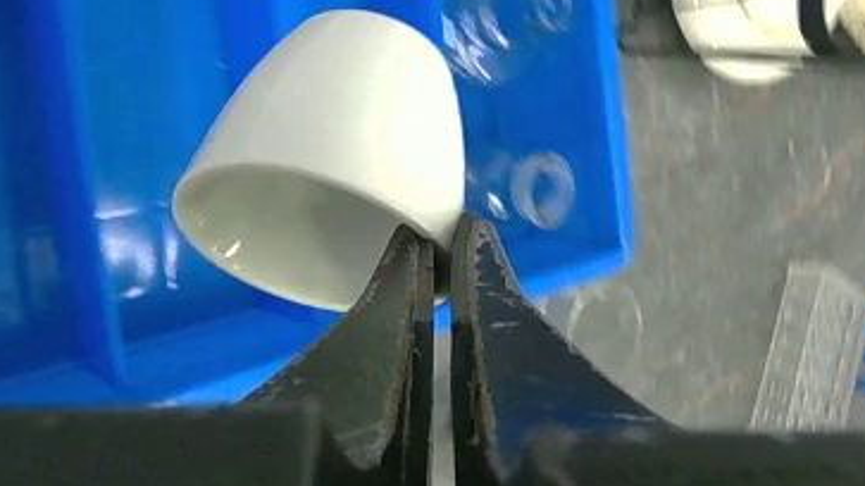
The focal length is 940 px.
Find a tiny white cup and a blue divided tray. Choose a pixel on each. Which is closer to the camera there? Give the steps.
Tiny white cup: pixel (334, 148), depth ≈ 13.3 cm
Blue divided tray: pixel (5, 36), depth ≈ 36.6 cm
Depths: 13.3 < 36.6
Closer: tiny white cup
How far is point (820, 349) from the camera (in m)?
0.679
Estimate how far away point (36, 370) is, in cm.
36.8
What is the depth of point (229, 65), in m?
0.421
